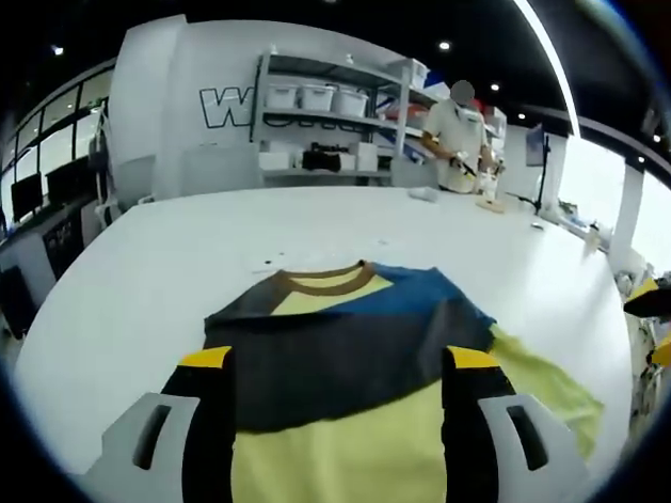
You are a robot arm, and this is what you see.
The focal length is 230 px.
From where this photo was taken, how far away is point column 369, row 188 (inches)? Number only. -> 39.9
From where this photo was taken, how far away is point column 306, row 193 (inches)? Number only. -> 31.3
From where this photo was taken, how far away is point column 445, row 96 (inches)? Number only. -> 115.9
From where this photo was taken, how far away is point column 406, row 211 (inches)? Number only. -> 26.8
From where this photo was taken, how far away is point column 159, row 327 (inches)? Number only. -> 7.3
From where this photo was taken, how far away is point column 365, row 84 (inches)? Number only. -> 87.5
